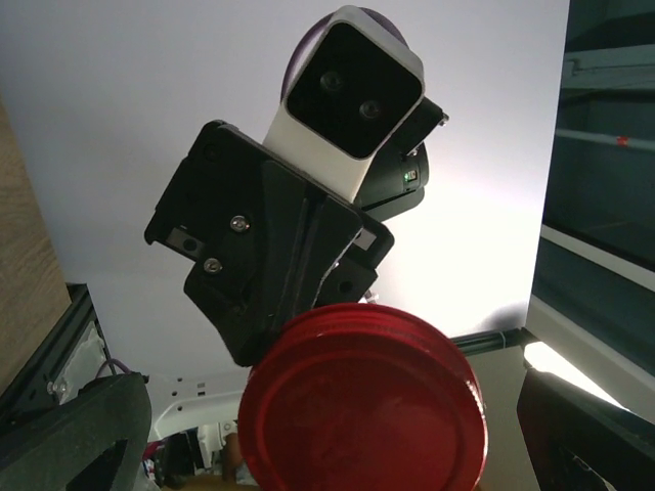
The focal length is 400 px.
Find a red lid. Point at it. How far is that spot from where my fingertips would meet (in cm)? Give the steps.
Where the fingertips would meet: at (334, 395), depth ≈ 9.5 cm
Red lid: at (362, 399), depth ≈ 9.6 cm
Forward = object depth − fingertip depth = 9.6 − 9.5 = 0.1 cm
Right of the fingertips ≈ 0.7 cm
Down from the fingertips ≈ 0.1 cm
Total distance = √(forward² + right² + down²) = √(0.1² + 0.7² + 0.1²) = 0.7 cm
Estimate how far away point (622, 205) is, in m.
2.226
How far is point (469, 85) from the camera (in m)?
0.734
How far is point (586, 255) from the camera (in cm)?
205.9
